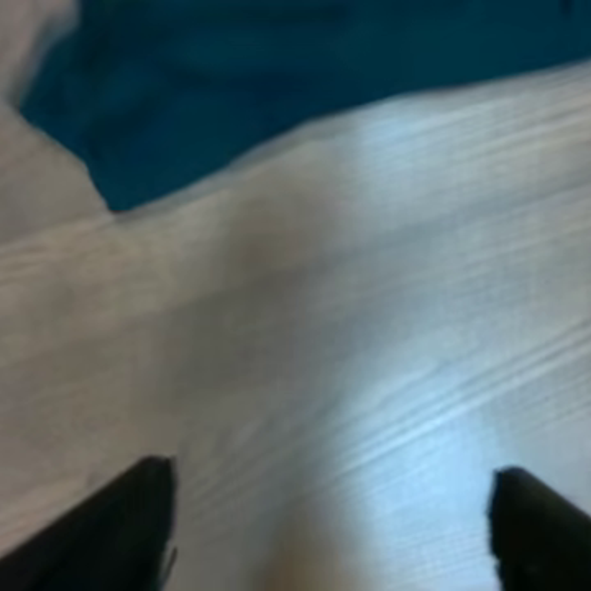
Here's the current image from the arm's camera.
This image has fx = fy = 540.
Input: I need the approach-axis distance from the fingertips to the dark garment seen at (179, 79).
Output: Approx. 0.232 m.
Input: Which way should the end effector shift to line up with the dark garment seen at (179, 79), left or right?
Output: Left.
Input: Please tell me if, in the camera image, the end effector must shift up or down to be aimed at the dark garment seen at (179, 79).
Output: Up.
